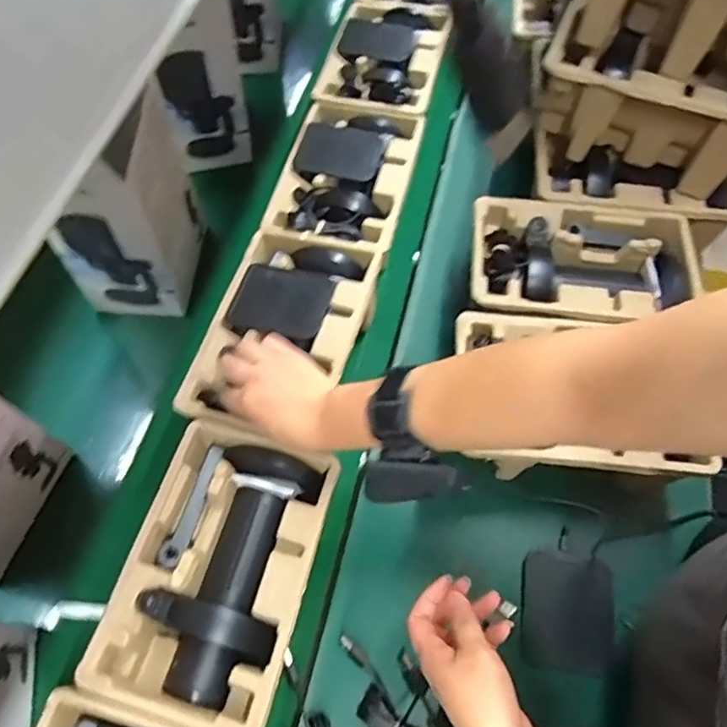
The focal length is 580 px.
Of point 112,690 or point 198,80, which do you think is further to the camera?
point 198,80

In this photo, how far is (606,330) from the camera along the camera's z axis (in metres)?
0.34

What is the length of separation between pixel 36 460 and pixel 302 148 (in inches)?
17.97

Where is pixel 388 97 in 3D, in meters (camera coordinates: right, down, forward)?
(0.032, -0.343, 0.742)

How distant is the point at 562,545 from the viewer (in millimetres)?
577

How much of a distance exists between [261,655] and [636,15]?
718 mm

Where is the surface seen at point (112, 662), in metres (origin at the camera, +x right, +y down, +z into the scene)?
(-0.198, 0.235, 0.453)

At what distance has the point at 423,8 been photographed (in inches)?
33.19

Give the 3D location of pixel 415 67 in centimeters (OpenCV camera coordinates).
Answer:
(7.0, -40.4, 78.6)

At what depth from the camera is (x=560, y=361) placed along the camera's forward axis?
1.151ft

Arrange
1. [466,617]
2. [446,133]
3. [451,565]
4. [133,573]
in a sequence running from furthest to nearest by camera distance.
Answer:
[446,133], [451,565], [133,573], [466,617]

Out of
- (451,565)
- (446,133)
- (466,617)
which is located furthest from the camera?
(446,133)

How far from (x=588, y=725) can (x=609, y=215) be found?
0.50 metres

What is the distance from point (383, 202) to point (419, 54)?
26.9 centimetres

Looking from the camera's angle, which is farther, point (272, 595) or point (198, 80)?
point (198, 80)

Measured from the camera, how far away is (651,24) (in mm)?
615

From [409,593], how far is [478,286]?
0.31 m

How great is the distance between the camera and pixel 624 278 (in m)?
0.65

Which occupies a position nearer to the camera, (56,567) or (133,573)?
(133,573)

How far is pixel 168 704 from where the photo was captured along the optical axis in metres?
0.44

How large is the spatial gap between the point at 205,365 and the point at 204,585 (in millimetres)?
203

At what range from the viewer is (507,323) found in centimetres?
57.8

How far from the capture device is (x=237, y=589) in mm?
492
